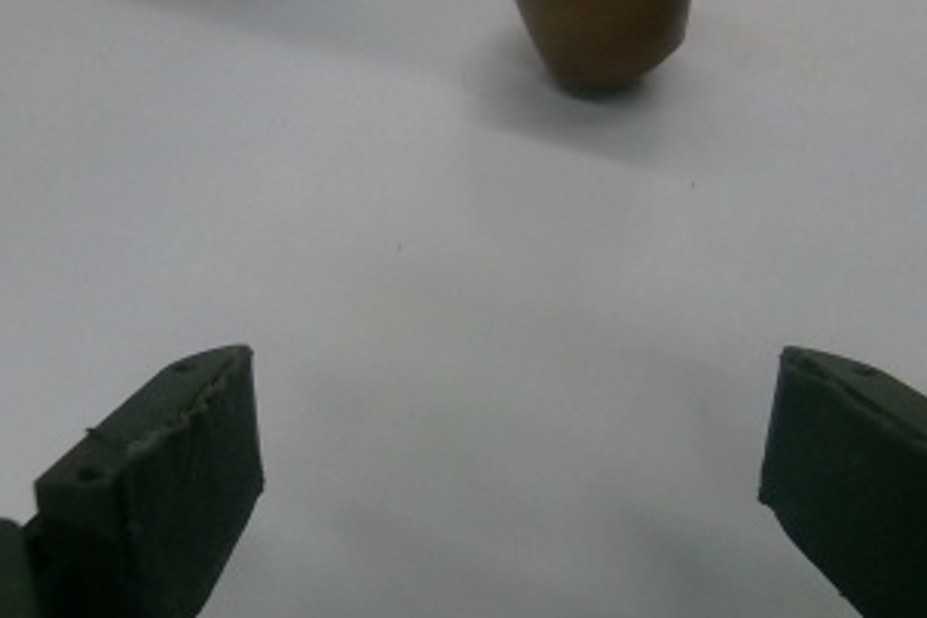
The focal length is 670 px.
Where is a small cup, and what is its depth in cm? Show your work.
Pixel: (601, 19)
Opposite edges: (527, 32), (683, 32)
Span in pixels = 683 - 527 = 156 px
True span ~ 4.0 cm
Depth = focal length * true span / span in pixels = 670 * 4.0 / 156 = 17.2 cm
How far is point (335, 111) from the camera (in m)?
0.189
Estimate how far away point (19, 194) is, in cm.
17.2
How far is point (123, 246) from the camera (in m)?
0.161
